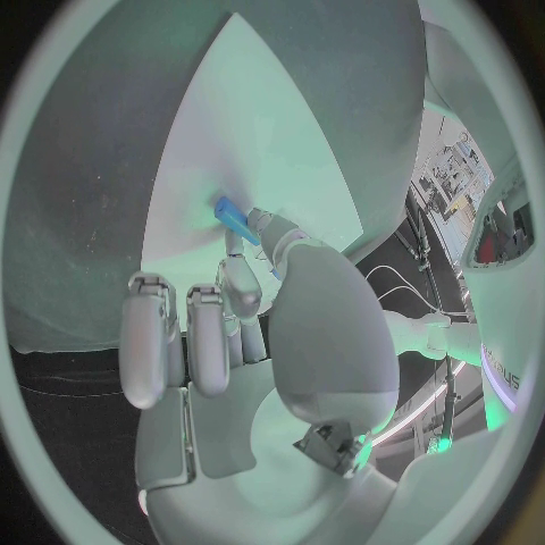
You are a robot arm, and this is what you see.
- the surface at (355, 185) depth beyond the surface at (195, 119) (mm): 110
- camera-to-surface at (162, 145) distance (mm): 64
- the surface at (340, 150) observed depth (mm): 118
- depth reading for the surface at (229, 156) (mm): 87
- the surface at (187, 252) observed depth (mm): 135
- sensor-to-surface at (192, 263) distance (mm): 151
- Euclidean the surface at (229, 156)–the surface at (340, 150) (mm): 104
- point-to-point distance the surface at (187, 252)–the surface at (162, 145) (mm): 85
